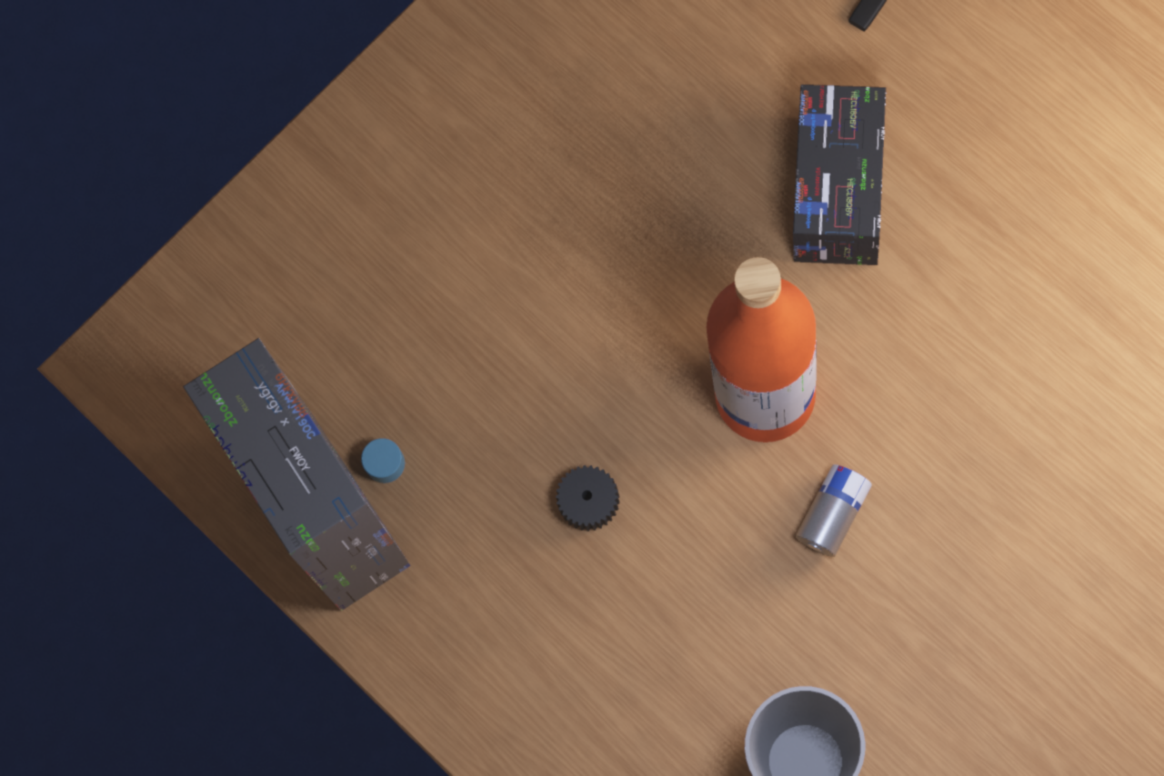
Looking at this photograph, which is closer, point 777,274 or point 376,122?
point 777,274

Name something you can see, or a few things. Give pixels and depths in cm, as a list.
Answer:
- box [296,475]: 194.4 cm

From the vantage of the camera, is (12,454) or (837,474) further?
(12,454)

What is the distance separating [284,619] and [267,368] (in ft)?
3.30

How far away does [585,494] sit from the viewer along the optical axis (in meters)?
2.14

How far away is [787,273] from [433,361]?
0.28 meters

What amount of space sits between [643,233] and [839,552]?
292mm

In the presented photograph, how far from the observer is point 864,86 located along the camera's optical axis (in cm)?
213.7

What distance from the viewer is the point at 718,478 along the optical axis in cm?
214.6

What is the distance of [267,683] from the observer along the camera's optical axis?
9.579ft

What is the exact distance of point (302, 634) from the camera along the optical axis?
2930 mm

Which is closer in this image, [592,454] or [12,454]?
[592,454]

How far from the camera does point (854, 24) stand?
7.295 feet

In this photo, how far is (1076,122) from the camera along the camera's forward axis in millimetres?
2194

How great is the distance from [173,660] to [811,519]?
103.6 cm

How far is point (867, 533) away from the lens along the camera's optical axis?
6.975ft

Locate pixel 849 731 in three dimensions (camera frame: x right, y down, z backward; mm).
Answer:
(191, 244, -2029)

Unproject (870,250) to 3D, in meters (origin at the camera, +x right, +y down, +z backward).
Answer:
(0.217, -0.104, -2.141)
